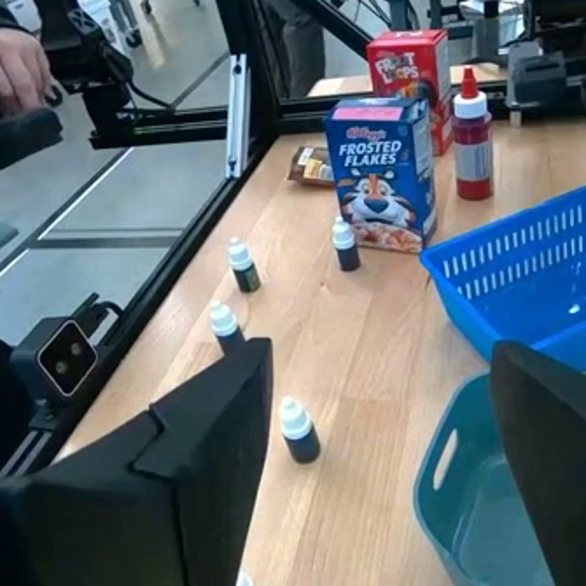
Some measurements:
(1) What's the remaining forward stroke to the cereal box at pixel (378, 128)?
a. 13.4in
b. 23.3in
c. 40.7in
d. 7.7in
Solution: a. 13.4in
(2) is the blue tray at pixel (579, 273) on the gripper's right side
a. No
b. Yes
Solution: b. Yes
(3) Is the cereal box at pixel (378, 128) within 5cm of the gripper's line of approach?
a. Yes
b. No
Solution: a. Yes
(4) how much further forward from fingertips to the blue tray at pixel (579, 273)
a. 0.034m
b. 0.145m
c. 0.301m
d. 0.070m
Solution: c. 0.301m
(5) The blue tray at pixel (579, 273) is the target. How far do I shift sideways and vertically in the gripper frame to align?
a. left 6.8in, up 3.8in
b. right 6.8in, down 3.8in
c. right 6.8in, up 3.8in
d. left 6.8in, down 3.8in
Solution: b. right 6.8in, down 3.8in
